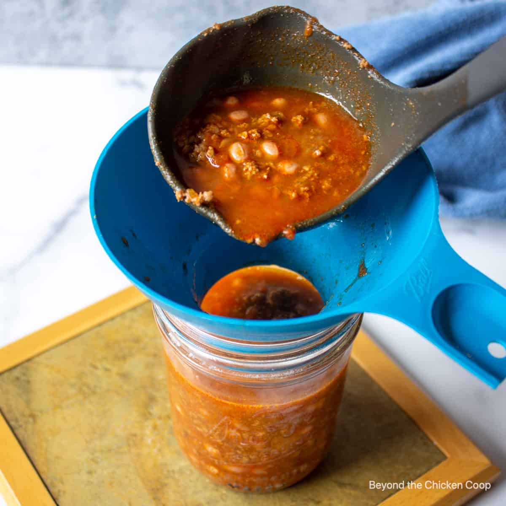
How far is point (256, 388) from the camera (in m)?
0.43
